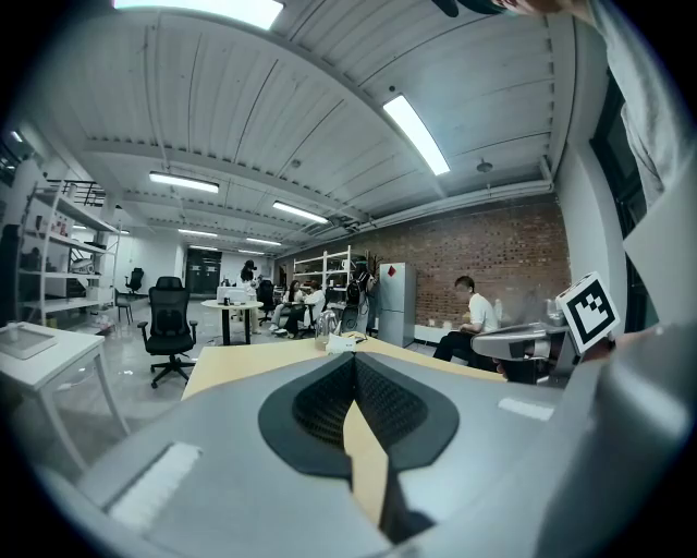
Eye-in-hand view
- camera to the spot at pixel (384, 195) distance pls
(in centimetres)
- 290.3 cm.
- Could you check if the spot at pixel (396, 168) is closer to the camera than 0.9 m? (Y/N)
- N.
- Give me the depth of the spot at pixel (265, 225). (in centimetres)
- 432.0 cm.
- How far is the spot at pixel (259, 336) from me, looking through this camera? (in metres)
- 2.782 m.
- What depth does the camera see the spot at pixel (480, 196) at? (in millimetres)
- 1929 mm.
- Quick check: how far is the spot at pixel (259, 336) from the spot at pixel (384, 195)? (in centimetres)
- 357.1 cm.
